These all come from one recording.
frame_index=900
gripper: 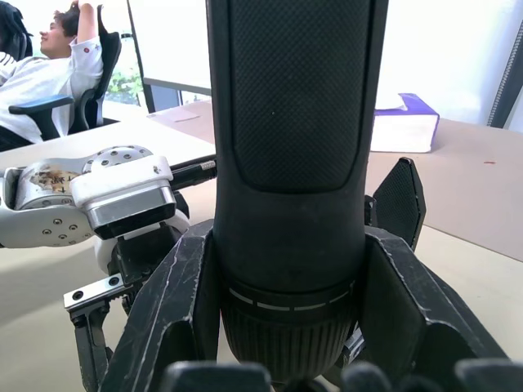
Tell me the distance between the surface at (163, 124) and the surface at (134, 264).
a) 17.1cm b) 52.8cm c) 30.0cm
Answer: b
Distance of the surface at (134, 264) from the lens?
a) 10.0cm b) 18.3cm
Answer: b
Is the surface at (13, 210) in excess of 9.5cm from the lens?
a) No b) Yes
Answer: b
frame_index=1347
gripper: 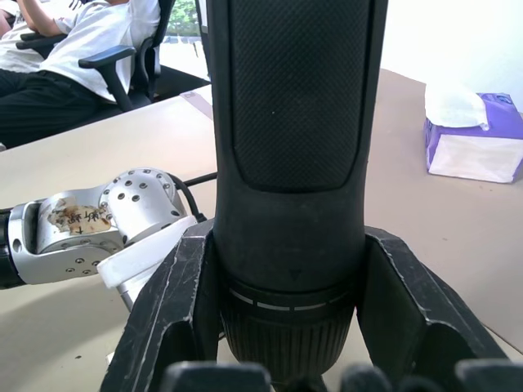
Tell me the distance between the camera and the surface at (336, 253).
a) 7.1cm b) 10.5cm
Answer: a
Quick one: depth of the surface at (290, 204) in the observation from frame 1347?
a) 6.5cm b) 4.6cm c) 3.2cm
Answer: a
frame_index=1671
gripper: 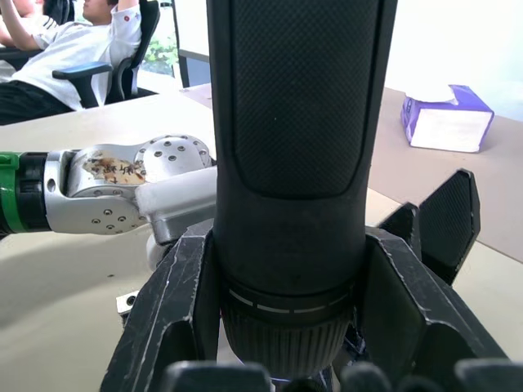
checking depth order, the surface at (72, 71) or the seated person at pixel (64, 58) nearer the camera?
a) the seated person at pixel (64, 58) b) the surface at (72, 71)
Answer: b
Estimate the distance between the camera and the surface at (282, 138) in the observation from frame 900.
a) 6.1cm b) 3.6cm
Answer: a
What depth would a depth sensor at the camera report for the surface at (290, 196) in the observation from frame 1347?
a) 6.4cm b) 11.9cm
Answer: a
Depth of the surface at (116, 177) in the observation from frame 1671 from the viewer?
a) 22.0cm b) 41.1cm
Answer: a
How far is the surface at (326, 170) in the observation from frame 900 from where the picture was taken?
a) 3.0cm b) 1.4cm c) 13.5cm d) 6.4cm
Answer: d
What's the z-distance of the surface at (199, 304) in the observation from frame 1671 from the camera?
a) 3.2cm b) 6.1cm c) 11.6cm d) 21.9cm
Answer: b
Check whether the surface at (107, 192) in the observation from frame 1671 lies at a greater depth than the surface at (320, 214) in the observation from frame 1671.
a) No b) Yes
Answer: b
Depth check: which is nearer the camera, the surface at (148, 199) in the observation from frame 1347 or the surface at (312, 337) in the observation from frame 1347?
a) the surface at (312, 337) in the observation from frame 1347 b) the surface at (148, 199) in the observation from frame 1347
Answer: a
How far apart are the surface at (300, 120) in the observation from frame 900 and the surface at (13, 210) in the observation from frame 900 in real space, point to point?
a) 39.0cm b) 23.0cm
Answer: b
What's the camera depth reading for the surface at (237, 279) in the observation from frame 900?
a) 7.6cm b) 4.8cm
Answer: a
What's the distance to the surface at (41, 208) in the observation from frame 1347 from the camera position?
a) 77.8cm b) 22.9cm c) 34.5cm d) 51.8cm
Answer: b
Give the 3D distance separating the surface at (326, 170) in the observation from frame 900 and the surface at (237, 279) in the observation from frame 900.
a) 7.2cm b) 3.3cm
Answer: b
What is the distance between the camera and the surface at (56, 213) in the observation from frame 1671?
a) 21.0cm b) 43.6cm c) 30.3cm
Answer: a
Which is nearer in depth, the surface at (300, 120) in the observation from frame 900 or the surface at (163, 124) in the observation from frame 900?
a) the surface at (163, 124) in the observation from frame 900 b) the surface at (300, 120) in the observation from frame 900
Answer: b
